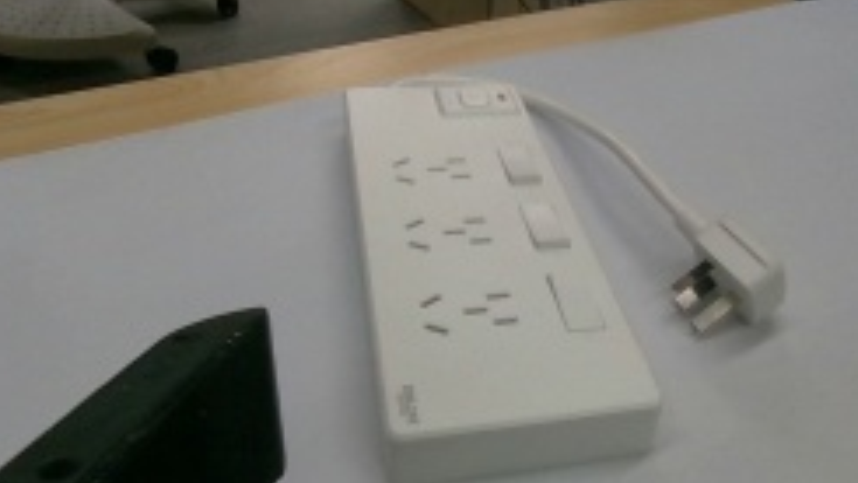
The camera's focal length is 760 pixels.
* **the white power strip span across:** 3 in.
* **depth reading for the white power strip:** 9 in.
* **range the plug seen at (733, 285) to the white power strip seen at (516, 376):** 4 in.
